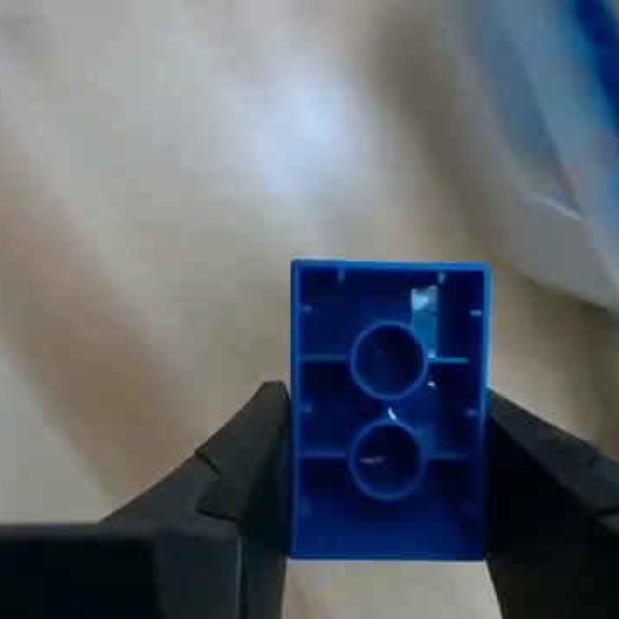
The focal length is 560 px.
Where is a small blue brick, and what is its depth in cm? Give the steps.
Pixel: (389, 317)
Edges: (385, 557), (391, 264)
Size in the image = sqrt((391 - 385)^2 + (557 - 264)^2) = 293 px
True size ≈ 4.7 cm
Depth = focal length * true size / size in the image = 560 * 4.7 / 293 = 9.0 cm
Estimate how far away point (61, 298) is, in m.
0.18
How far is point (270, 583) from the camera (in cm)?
8.6
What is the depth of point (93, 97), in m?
0.17
